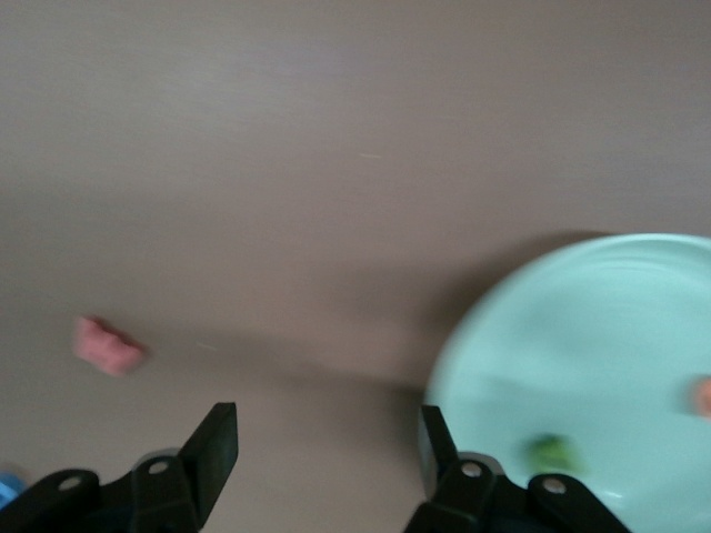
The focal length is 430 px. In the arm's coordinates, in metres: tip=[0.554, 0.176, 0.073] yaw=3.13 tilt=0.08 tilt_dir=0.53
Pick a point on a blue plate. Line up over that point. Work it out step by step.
Blue plate: at (583, 350)
Where the gripper would land: (346, 352)
Offset right in the picture ≈ 0.126 m
Offset up in the picture ≈ 0.004 m
Picture right, in the arm's axes = (cos(yaw), sin(yaw)) = (cos(3.13), sin(3.13)) = (-1.000, 0.012)
Picture up, in the arm's axes = (-sin(yaw), cos(yaw)) = (-0.012, -1.000)
Move = offset right * picture right + offset up * picture up = 0.126 * (-1.000, 0.012) + 0.004 * (-0.012, -1.000) = (-0.126, -0.002) m
Goal = tip + move = (0.554, 0.176) + (-0.126, -0.002) = (0.428, 0.174) m
Length of the move = sqrt((-0.126)^2 + (-0.002)^2) = 0.126 m
Lined up before the move (within 0.02 m)? 0.126 >= 0.02, so no
